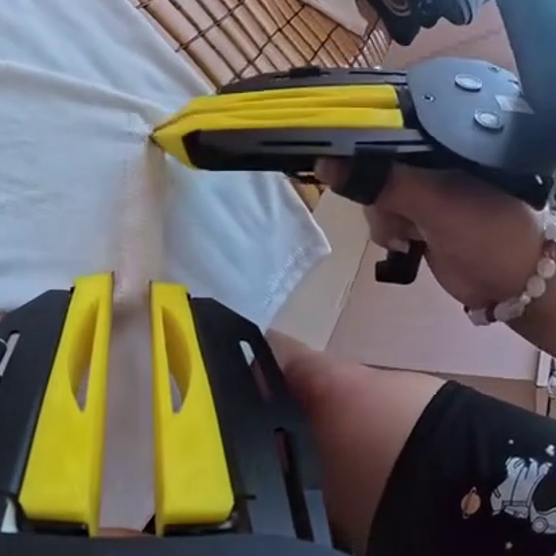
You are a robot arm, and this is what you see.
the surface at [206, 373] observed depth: 87 millimeters
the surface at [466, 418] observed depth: 275 millimeters
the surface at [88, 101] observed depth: 163 millimeters
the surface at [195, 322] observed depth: 102 millimeters
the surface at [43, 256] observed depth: 145 millimeters
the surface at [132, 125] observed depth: 182 millimeters
